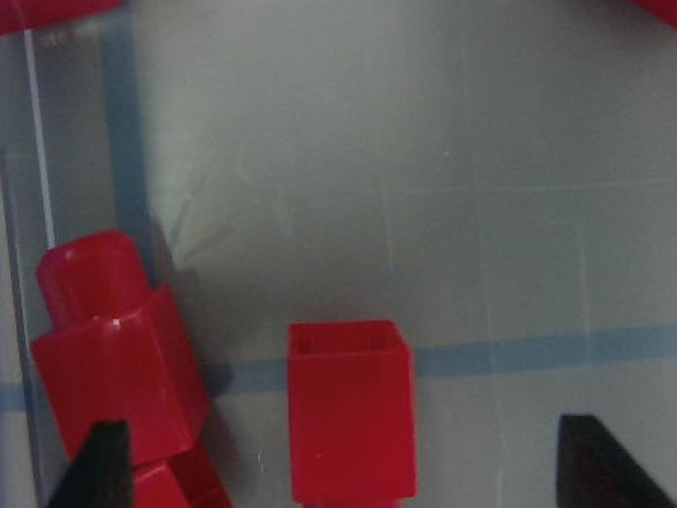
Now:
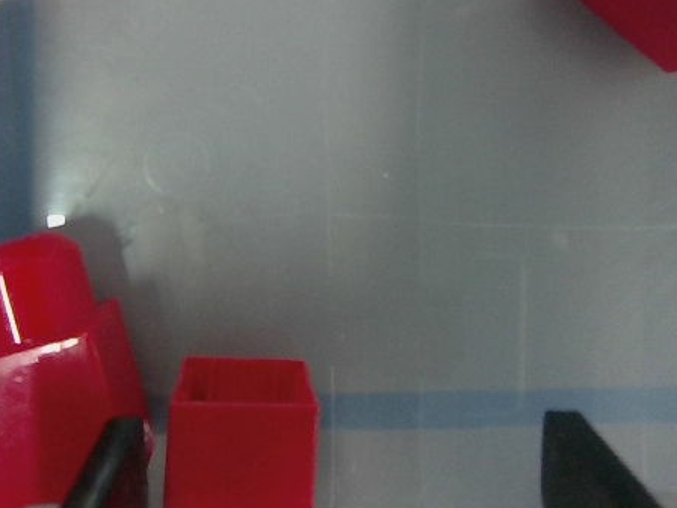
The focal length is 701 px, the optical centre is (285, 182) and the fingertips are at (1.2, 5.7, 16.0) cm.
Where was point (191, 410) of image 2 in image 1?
[303, 361]
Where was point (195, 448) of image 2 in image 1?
[310, 391]
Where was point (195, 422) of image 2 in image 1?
[307, 370]
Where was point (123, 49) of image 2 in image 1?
[210, 67]
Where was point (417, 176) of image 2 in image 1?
[473, 151]
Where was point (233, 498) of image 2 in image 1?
[345, 432]
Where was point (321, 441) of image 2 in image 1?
[414, 383]
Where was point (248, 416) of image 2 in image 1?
[352, 363]
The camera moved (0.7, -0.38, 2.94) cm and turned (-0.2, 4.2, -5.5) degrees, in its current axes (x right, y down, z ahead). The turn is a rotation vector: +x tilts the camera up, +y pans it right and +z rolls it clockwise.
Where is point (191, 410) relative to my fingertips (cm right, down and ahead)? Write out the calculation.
In image 1: (303, 361)
Lens distortion: small
Without the rotation = (303, 361) rotated by (0.2, -4.2, 5.5) degrees = (235, 357)
Disparity in y = 357 - 410 = -53 px
Pixels from centre = 357 - 182 = 175 px
Depth = (focal length × move down - pixels from centre × move ahead) / disparity = (701 × (-0.38) - 175 × 2.94) / (-53) = (-266.38 - 514.5) / (-53) = -780.88 / (-53) = 14.7 cm
Right of the camera = (x - centre x) × depth / focal length = (191 - 285) × 14.7 / 701 = -2.0 cm
Down from the camera = (y - centre y) × depth / focal length = (410 - 182) × 14.7 / 701 = 4.8 cm
Offset = (right, down, depth) - fingertips = (-2.0, 4.8, 14.7) - (1.2, 5.7, 16.0) = (-3.2, -0.9, -1.3) cm
Between the fingers? maybe
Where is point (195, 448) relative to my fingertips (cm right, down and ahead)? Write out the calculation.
In image 1: (310, 391)
Lens distortion: small
Without the rotation = (310, 391) rotated by (0.2, -4.2, 5.5) degrees = (239, 388)
Disparity in y = 388 - 448 = -60 px
Pixels from centre = 388 - 182 = 206 px
Depth = (focal length × move down - pixels from centre × move ahead) / disparity = (701 × (-0.38) - 206 × 2.94) / (-60) = (-266.38 - 605.64) / (-60) = -872.02 / (-60) = 14.5 cm
Right of the camera = (x - centre x) × depth / focal length = (195 - 285) × 14.5 / 701 = -1.9 cm
Down from the camera = (y - centre y) × depth / focal length = (448 - 182) × 14.5 / 701 = 5.5 cm
Offset = (right, down, depth) - fingertips = (-1.9, 5.5, 14.5) - (1.2, 5.7, 16.0) = (-3.1, -0.2, -1.5) cm
Between the fingers? maybe
